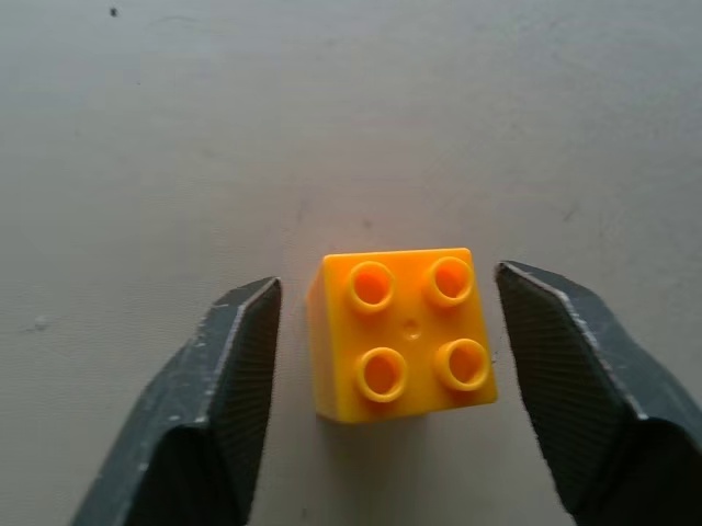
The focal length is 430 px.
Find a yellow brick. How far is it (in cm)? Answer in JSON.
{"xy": [404, 333], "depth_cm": 9.1}
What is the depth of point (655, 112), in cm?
16.9
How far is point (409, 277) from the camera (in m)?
0.095
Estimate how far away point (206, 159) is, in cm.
12.6
